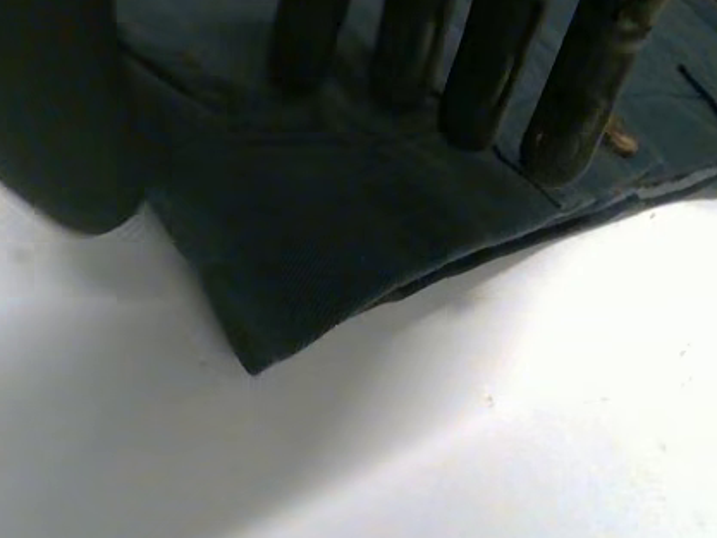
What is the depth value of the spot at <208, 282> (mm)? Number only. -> 131
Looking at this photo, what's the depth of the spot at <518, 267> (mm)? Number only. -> 181
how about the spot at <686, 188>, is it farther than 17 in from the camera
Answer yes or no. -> No.
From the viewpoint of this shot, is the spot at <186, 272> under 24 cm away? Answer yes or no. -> Yes.
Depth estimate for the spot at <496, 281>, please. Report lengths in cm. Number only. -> 17.4
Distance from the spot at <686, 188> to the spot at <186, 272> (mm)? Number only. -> 198
